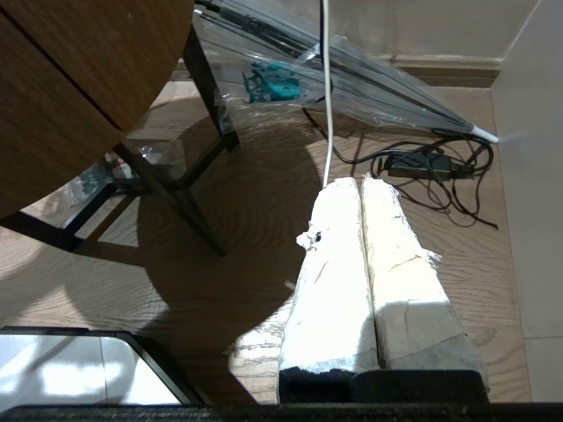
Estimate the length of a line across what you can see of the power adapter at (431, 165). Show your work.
Actual span: about 13.2 cm
Opposite edges: (385, 162), (472, 169)
Span in pixels = sqrt((472 - 385)^2 + (169 - 162)^2) = 87 px
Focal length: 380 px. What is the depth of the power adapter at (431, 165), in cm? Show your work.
Depth = focal length * actual span / span in pixels = 380 * 13.2 / 87 = 57.7 cm
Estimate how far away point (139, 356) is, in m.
0.386
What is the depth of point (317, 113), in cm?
62.5
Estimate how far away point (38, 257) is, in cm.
53.3
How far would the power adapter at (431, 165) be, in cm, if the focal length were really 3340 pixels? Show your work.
Depth = focal length * actual span / span in pixels = 3340 * 13.2 / 87 = 506.8 cm
